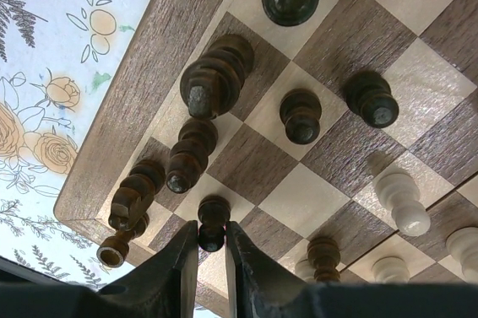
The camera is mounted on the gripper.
the dark pawn at column 366, row 90 horizontal side vs hand: right
